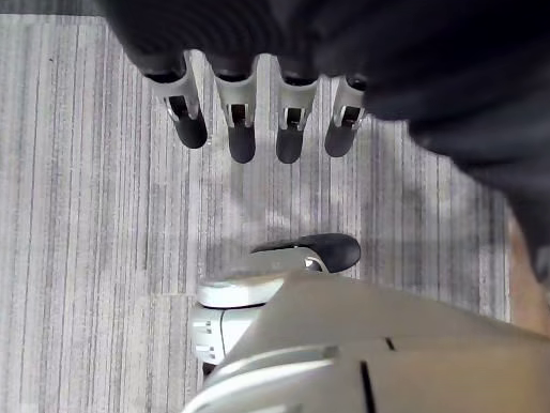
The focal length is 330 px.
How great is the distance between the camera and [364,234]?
0.578m

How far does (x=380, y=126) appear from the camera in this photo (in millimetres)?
606

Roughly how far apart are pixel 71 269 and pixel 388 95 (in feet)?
2.012

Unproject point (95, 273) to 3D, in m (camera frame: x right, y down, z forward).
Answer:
(-0.306, 0.114, 0.548)

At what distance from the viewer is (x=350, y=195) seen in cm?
58.7

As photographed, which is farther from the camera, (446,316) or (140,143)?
(140,143)

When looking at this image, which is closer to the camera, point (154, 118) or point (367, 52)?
point (367, 52)

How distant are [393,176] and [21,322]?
0.679 m

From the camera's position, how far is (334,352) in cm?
10.4

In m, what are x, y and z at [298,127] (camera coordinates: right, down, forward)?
(0.011, -0.039, 0.170)

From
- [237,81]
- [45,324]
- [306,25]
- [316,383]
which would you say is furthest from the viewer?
[45,324]

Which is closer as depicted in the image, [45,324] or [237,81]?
[237,81]

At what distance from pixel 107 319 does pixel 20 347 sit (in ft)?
0.497

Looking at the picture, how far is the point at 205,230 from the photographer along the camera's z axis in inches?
22.40

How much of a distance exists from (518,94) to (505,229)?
0.625 m

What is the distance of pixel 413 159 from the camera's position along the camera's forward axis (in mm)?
599

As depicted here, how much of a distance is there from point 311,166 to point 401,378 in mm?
539

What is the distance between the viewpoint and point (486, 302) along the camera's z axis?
0.571m

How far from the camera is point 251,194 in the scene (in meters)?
0.582

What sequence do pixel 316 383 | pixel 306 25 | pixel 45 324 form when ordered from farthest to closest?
1. pixel 45 324
2. pixel 316 383
3. pixel 306 25

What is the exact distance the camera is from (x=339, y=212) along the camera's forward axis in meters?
0.582

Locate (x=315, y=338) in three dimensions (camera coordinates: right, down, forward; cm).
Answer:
(1.4, 4.8, 11.7)

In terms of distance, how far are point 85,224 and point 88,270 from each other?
7.9 centimetres
